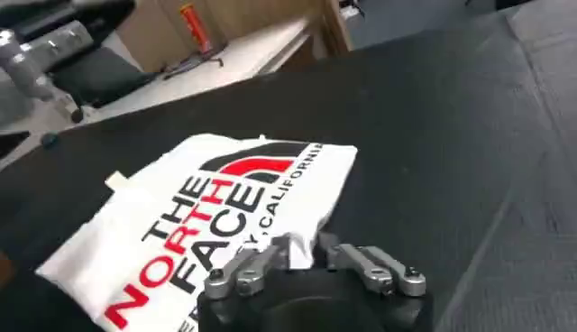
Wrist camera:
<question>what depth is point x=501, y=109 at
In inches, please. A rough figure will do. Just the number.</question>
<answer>10</answer>
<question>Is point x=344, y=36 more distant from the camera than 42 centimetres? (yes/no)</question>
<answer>yes</answer>
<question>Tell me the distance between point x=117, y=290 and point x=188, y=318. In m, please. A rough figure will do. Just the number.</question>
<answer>0.10</answer>
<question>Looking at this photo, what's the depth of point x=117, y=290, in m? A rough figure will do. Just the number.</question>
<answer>0.26</answer>
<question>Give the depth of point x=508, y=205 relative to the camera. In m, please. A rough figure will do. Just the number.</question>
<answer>0.19</answer>
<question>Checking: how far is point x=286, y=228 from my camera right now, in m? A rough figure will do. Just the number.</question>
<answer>0.24</answer>
